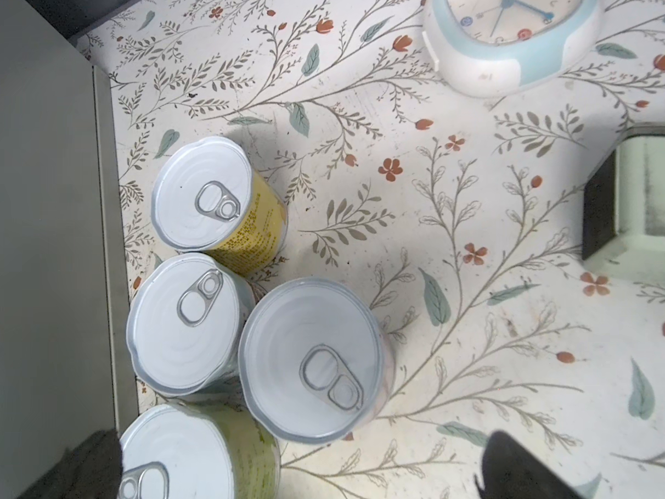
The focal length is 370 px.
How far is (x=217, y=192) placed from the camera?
0.747ft

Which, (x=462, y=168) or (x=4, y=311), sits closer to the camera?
(x=4, y=311)

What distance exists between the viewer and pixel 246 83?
32.9 centimetres

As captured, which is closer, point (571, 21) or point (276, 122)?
point (571, 21)

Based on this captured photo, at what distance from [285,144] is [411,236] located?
126 mm

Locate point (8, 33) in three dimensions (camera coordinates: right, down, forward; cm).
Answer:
(-25.5, -15.9, 26.4)

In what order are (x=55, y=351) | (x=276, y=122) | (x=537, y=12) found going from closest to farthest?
(x=55, y=351) → (x=537, y=12) → (x=276, y=122)

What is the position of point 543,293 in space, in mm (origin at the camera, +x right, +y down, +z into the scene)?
(120, 23, 224)

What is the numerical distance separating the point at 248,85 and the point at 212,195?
5.77 inches

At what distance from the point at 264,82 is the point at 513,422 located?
0.300 metres

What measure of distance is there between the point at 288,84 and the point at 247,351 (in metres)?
0.223

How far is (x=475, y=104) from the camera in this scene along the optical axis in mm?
269

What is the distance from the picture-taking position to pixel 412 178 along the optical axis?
26.4 cm

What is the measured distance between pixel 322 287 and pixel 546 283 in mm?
133

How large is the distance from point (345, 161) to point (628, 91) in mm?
182

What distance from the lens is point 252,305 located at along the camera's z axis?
0.701 ft

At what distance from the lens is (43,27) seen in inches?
12.15

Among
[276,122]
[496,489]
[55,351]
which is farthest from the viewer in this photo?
[276,122]

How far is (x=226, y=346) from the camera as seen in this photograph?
197 mm

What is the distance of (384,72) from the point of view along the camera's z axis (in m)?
0.295

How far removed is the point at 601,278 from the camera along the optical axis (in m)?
0.220

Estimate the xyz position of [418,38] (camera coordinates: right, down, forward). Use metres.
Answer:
(0.067, -0.157, 0.297)

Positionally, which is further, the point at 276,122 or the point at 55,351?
the point at 276,122
